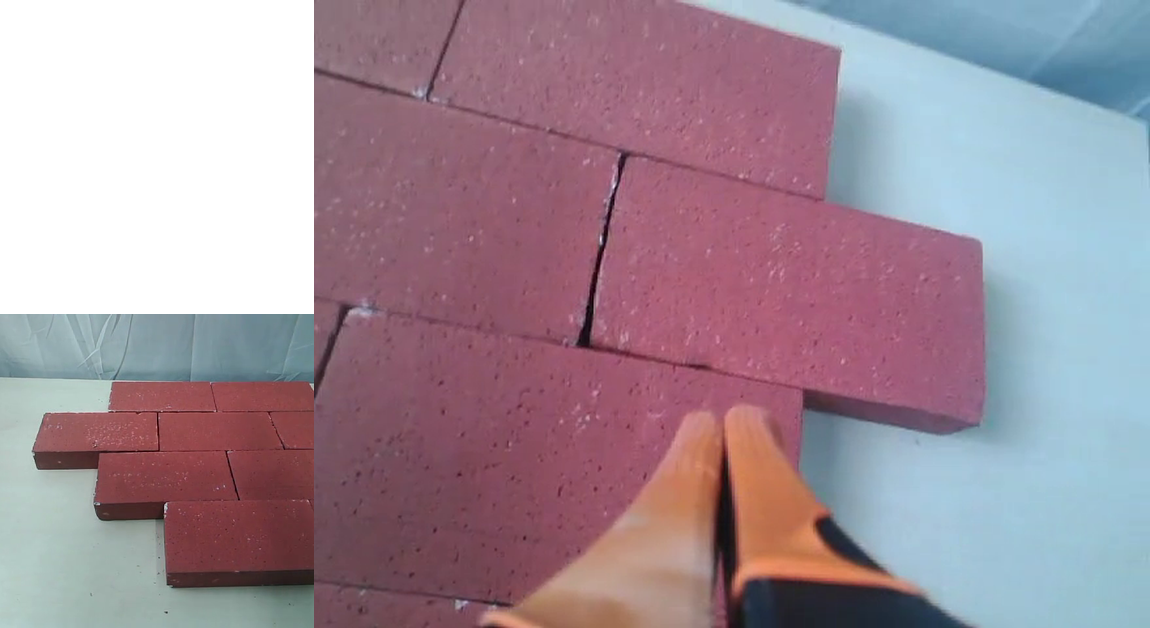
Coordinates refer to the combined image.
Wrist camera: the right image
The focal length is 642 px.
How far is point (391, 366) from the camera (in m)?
0.31
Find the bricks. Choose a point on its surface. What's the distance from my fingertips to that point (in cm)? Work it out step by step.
Where the fingertips would meet: pixel (727, 458), depth ≈ 12.0 cm
Bricks: pixel (772, 281), depth ≈ 37.4 cm
Forward = object depth - fingertip depth = 37.4 - 12.0 = 25.4 cm
Right of the fingertips ≈ 2.5 cm
Down from the fingertips ≈ -3.5 cm
Straight-line distance = √(forward² + right² + down²) = √(25.4² + 2.5² + (-3.5)²) = 25.8 cm
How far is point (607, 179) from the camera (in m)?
0.37
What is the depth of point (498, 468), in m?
0.31
